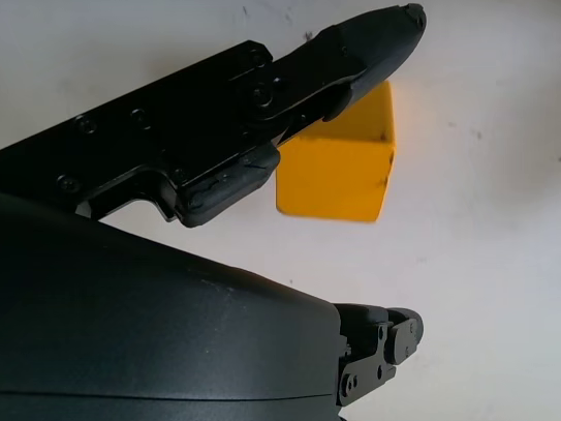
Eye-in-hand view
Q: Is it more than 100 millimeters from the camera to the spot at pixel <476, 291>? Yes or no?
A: yes
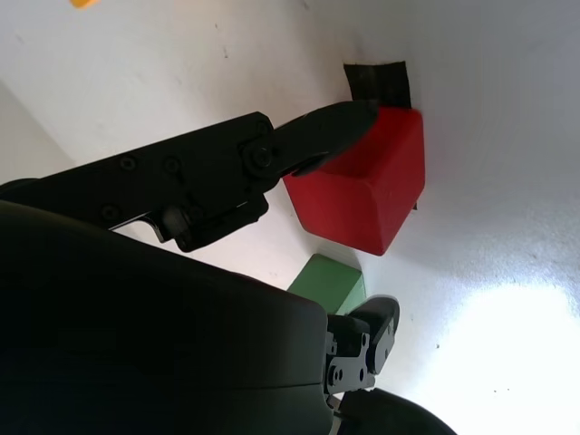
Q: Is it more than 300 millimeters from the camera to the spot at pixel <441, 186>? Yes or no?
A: no
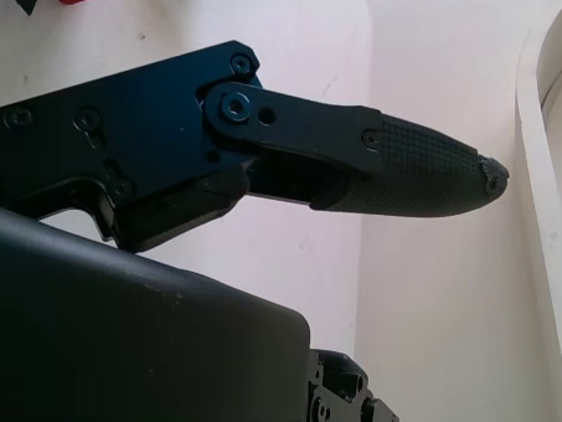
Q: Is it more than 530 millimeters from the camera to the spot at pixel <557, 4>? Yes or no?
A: yes
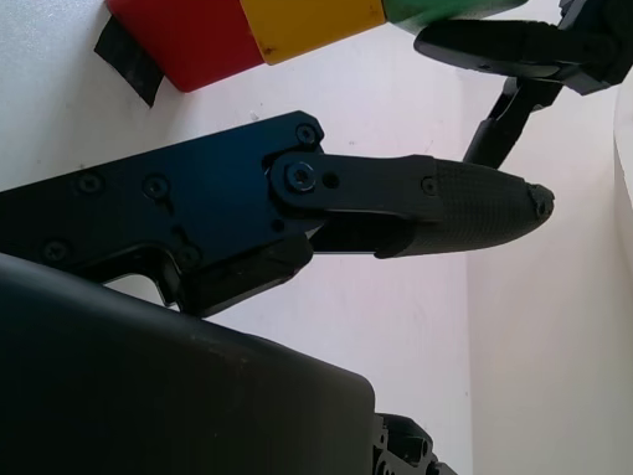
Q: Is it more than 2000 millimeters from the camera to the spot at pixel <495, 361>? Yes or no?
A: no
